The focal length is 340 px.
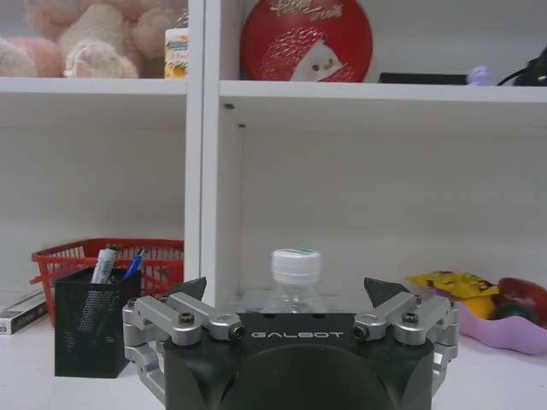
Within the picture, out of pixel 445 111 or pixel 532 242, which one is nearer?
pixel 445 111

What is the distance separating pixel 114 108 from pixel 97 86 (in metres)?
0.077

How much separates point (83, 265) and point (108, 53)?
0.281m

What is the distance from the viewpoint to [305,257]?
0.211 m

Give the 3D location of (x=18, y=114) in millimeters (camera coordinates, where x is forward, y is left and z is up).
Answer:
(516, 390, 147)

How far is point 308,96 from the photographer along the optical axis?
38.3 cm

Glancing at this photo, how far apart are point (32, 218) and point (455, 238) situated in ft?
2.663

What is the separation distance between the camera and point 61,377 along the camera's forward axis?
14.74 inches

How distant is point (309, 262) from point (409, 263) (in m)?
0.479

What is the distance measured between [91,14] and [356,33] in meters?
0.414

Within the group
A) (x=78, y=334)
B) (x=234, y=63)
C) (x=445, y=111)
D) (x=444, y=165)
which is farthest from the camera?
(x=444, y=165)

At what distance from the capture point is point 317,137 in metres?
0.613

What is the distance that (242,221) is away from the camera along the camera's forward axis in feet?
2.073

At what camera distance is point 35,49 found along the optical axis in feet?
1.449

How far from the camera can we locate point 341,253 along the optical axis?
0.626 m

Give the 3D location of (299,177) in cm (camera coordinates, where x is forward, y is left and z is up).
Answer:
(62.0, -5.7, 5.7)

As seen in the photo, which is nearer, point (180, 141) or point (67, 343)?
point (67, 343)

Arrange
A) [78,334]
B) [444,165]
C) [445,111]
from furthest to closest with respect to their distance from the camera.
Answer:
[444,165] > [445,111] > [78,334]

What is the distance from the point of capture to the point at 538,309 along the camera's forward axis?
19.33 inches

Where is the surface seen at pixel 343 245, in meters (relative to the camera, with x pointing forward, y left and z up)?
(0.625, -0.139, -0.070)

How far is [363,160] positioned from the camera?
612 mm

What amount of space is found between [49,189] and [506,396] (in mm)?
780

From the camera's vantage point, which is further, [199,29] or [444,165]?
[444,165]
